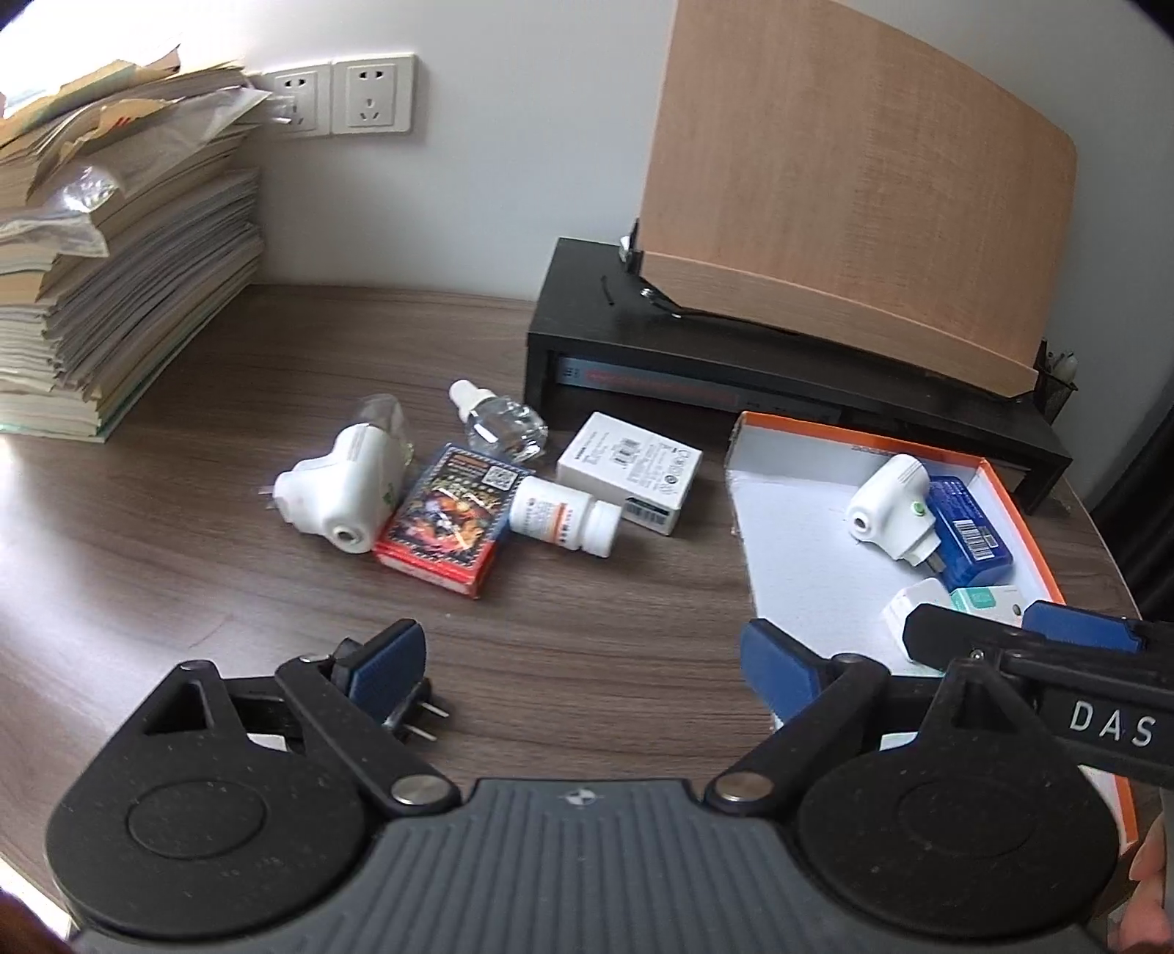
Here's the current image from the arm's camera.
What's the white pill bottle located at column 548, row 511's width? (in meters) From the image, the width of the white pill bottle located at column 548, row 511 is estimated at 0.031 meters.
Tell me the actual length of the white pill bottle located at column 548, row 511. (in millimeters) Judging from the image, the white pill bottle located at column 548, row 511 is about 57 millimeters long.
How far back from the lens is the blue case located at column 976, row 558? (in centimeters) The camera sees the blue case located at column 976, row 558 at a depth of 29.9 centimeters.
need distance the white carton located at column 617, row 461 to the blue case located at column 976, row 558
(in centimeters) Measured in 3D, the distance from the white carton located at column 617, row 461 to the blue case located at column 976, row 558 is 25.3 centimeters.
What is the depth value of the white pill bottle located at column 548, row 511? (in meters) The distance between the lens and the white pill bottle located at column 548, row 511 is 0.290 meters.
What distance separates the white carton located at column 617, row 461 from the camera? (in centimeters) Seen from the camera, the white carton located at column 617, row 461 lies at a depth of 32.9 centimeters.
